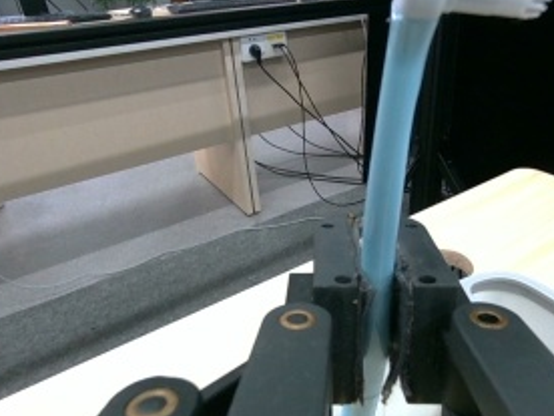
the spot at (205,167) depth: 7.1 feet
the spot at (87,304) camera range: 5.0 feet
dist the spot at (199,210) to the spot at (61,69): 2.7 feet
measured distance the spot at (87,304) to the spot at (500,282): 5.0 feet
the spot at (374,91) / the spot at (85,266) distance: 4.0 feet
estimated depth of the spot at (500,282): 0.7 feet
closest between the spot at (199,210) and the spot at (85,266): the spot at (85,266)
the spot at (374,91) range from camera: 4.6 feet
